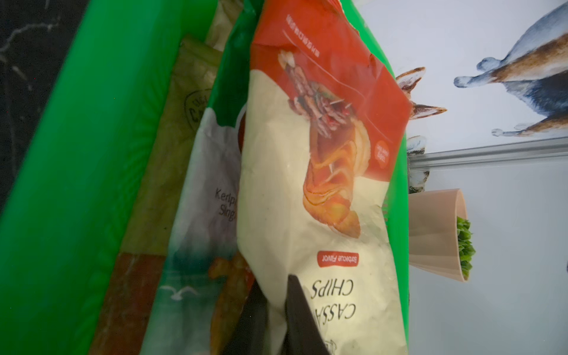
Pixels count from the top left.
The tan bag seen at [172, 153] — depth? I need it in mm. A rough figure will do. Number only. 118
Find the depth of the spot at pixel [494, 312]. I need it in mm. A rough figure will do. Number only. 422
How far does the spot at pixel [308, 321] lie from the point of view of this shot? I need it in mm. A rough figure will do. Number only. 66
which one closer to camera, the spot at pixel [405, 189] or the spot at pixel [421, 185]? spot at pixel [405, 189]
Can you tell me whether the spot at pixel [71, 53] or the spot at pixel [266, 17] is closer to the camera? spot at pixel [71, 53]
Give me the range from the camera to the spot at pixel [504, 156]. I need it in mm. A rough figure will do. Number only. 463
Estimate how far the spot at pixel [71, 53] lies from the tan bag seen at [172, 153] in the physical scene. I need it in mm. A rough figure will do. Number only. 66
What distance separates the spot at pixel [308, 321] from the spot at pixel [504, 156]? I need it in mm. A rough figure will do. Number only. 659
